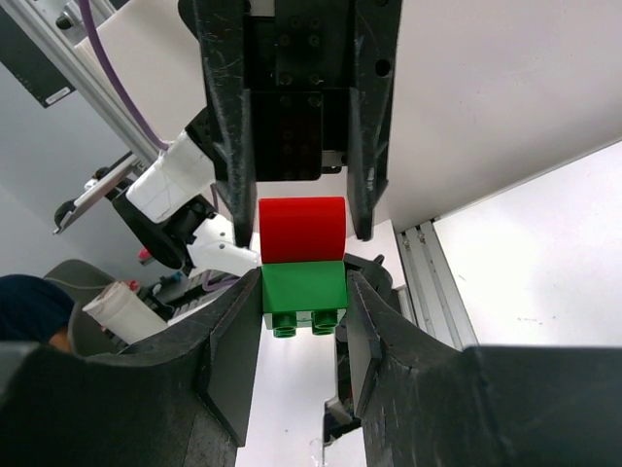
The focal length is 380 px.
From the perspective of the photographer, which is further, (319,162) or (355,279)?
(319,162)

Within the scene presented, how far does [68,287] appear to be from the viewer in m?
2.313

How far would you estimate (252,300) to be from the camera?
0.119 meters

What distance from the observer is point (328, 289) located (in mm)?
141

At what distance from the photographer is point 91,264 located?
2.613 meters

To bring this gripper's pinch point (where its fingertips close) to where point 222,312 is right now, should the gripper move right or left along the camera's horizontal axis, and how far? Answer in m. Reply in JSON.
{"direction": "left", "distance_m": 0.019}

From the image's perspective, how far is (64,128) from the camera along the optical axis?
2.102 metres

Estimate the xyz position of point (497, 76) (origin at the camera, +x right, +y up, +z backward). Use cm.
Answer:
(28.7, 24.9, -61.1)

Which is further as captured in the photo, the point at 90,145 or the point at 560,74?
the point at 90,145

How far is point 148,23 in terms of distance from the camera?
1.841 ft

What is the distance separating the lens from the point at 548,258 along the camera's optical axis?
1.642ft

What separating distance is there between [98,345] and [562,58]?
66.01 inches

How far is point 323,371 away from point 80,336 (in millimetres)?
1229

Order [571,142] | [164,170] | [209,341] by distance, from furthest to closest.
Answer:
1. [571,142]
2. [164,170]
3. [209,341]

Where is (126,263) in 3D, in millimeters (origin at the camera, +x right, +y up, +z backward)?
(-1344, -226, -2644)

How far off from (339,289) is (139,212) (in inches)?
15.74

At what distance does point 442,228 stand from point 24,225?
2689 mm

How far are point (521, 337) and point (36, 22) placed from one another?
0.779 metres

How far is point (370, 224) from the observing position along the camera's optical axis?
16.0 cm

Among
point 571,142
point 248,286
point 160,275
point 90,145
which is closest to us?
point 248,286

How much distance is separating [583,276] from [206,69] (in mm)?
483

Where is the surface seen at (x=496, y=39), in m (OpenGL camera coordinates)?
(0.272, 0.295, -0.582)

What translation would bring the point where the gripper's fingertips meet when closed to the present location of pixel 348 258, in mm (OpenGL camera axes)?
(40, -14, -311)

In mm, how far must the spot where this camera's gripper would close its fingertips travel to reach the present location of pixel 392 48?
118

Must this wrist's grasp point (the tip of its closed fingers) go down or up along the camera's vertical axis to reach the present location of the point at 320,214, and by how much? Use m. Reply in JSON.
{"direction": "up", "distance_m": 0.025}

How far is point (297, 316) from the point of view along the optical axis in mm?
142
